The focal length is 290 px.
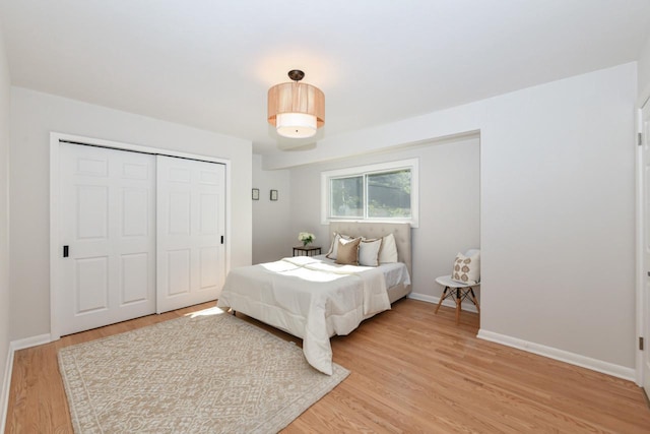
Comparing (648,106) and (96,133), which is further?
(96,133)

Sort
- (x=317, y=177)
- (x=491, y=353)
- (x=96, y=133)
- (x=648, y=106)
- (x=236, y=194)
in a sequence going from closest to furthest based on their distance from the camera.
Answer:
(x=648, y=106)
(x=491, y=353)
(x=96, y=133)
(x=236, y=194)
(x=317, y=177)

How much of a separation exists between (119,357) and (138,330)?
60cm

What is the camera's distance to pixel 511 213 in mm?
2809

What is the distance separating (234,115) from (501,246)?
10.6 feet

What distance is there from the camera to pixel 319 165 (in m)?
5.58

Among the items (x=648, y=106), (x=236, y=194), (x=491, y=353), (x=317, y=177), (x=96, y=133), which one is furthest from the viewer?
(x=317, y=177)

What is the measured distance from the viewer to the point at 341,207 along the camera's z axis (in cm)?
534

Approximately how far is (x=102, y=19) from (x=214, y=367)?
100 inches

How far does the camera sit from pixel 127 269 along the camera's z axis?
3455mm

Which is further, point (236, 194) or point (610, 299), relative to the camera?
point (236, 194)

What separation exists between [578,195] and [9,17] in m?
4.24

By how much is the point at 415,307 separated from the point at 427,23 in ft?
10.7

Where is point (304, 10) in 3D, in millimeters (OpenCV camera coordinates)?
(-121, -1194, 1694)

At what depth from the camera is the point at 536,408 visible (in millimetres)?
1932

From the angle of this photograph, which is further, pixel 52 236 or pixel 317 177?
pixel 317 177

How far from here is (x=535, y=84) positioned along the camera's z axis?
8.66ft

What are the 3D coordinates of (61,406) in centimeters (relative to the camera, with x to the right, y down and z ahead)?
(-175, 125, 194)

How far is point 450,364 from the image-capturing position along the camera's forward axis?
247 centimetres

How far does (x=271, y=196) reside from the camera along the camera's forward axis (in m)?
5.87

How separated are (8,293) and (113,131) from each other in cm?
183

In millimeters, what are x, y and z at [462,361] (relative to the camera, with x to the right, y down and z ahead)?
(1187, 1244, 2523)

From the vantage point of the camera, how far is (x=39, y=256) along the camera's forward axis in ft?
9.35
